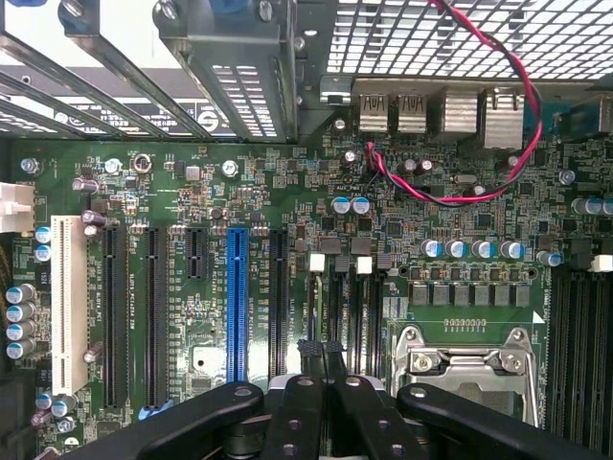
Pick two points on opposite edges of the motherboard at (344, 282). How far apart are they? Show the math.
Real size ≈ 26.4 cm
Edge pixels: (33, 296), (550, 273)
Size in pixels = √((550 − 33)² + (296 − 273)²) = 518 px
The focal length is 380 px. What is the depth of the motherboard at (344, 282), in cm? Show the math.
Depth = focal length × real size / size in pixels = 380 × 26.4 / 518 = 19.4 cm
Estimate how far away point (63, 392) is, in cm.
17.7
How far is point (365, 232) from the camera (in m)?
0.191
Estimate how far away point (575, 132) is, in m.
0.182
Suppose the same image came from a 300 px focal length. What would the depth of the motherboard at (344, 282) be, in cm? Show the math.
Depth = focal length × real size / size in pixels = 300 × 26.4 / 518 = 15.3 cm
